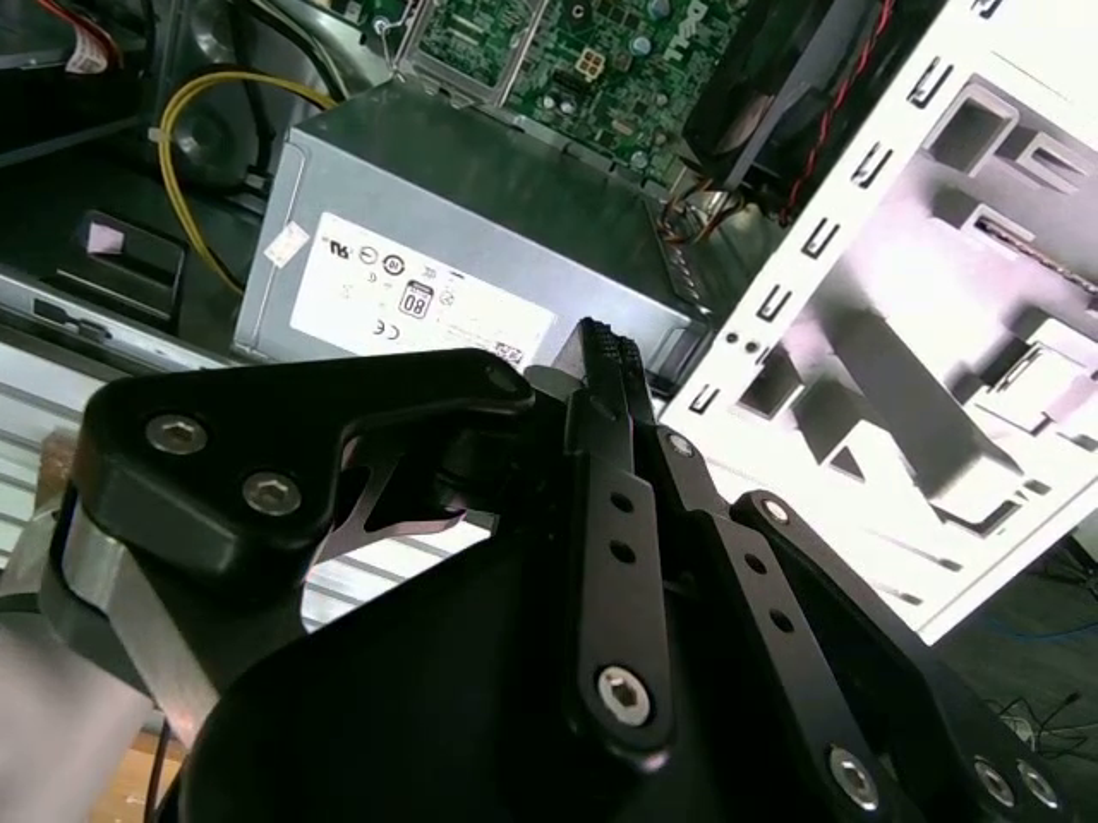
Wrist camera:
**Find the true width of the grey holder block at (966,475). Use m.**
0.031m.

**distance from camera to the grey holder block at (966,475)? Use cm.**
26.1cm.

